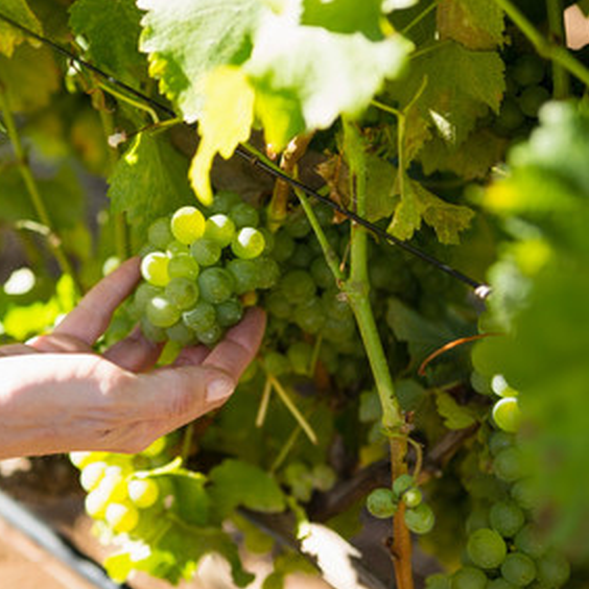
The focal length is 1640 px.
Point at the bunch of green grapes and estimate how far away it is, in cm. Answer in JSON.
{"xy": [508, 531], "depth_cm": 84.5}
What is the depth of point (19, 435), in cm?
83.3
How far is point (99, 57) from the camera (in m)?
0.88
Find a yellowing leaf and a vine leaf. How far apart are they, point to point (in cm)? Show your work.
Yellowing leaf: at (220, 124), depth ≈ 69.7 cm
Vine leaf: at (278, 28), depth ≈ 68.7 cm
Offset in the image plane ≈ 4.6 cm
Depth offset = 69.7 − 68.7 = 1.0 cm
Total distance = √(offset in the image plane² + depth offset²) = √(4.6² + 1.0²) = 4.7 cm
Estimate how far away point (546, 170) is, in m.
0.56
